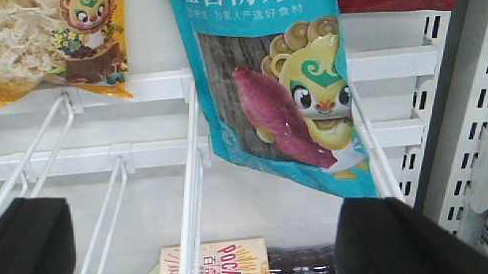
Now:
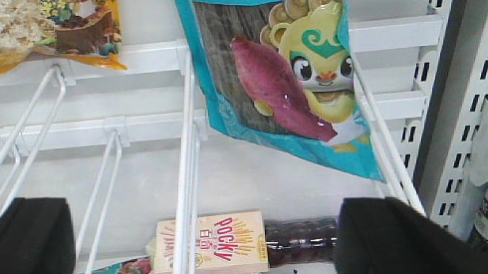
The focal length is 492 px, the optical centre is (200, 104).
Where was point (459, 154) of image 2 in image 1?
[459, 182]
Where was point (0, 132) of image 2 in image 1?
[9, 158]
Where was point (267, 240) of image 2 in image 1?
[270, 268]
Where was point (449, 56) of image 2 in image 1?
[446, 85]
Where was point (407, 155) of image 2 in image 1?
[408, 183]
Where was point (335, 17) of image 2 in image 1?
[332, 48]
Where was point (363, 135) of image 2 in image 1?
[362, 161]
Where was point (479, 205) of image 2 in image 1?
[481, 233]
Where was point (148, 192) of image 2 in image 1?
[153, 219]
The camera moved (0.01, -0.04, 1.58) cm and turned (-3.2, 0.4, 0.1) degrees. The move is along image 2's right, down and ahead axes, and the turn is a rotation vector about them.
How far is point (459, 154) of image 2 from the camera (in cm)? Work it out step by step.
Same point in image 1: (459, 182)
Lens distortion: small
Corrected for the turn = (459, 182) rotated by (3.2, -0.4, -0.1) degrees = (453, 153)
Disparity in x = 453 - 459 = -6 px, too small to triangulate
Estimated depth ≈ 65.9 cm
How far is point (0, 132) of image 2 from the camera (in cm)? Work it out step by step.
Same point in image 1: (9, 158)
Lens distortion: small
Corrected for the turn = (9, 158) rotated by (3.2, -0.4, -0.1) degrees = (6, 131)
Disparity in x = 6 - 0 = 6 px, too small to triangulate
Estimated depth ≈ 59.2 cm
